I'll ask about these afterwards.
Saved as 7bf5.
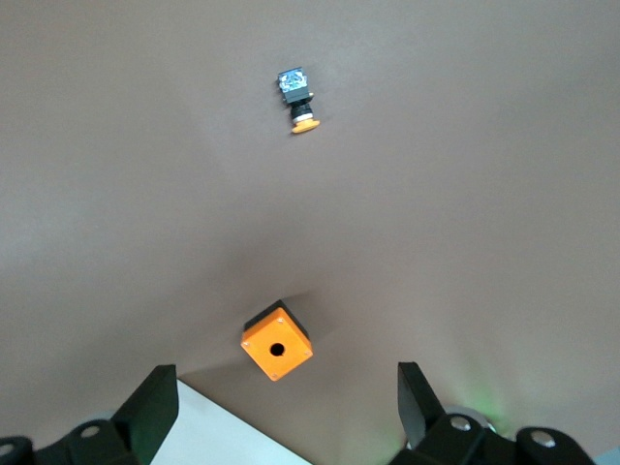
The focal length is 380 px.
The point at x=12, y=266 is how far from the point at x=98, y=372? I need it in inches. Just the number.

8

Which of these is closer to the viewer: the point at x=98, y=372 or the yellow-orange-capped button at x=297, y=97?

yellow-orange-capped button at x=297, y=97

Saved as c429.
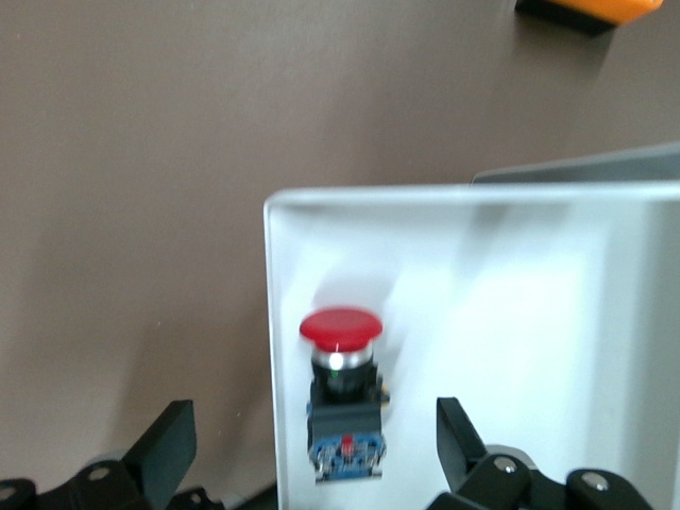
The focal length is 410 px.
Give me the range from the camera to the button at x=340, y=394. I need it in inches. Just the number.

7

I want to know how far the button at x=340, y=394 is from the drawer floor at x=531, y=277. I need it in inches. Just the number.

4

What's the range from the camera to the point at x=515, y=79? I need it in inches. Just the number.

14

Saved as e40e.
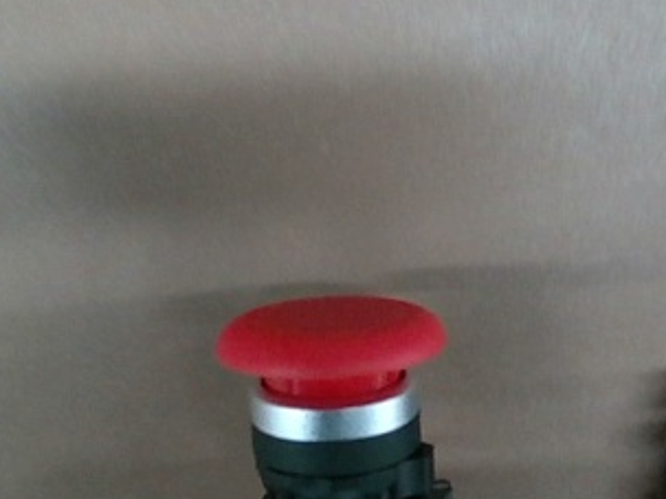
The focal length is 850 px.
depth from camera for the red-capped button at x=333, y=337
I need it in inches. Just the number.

6

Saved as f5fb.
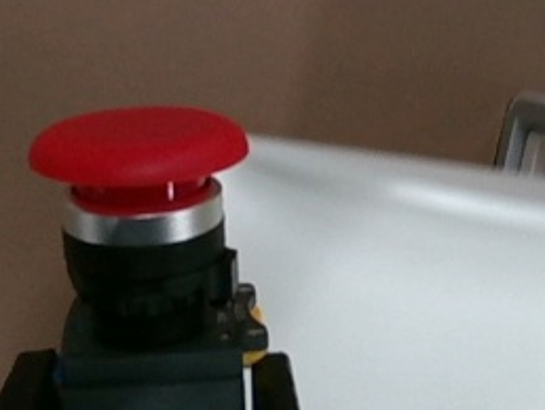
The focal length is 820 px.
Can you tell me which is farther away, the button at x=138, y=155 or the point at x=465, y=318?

point at x=465, y=318

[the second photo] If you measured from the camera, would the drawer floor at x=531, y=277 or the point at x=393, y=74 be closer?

drawer floor at x=531, y=277

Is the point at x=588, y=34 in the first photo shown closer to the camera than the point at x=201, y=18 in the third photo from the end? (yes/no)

No

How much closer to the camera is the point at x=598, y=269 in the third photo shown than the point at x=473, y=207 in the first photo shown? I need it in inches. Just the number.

16

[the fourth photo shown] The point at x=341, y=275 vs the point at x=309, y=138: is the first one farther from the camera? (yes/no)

No

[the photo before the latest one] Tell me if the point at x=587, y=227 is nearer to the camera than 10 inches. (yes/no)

Yes

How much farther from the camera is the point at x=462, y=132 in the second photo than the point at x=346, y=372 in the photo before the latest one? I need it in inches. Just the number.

8

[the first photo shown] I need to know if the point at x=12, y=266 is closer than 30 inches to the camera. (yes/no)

Yes

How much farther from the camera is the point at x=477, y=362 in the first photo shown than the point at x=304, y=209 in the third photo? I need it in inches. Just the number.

18

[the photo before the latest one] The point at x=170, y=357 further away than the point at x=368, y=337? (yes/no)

Yes

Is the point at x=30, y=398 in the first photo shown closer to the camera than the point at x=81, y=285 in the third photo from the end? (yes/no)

No

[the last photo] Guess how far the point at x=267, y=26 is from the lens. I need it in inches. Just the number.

15

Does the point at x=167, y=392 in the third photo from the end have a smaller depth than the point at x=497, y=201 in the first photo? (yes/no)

Yes

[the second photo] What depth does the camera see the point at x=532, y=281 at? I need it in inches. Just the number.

8

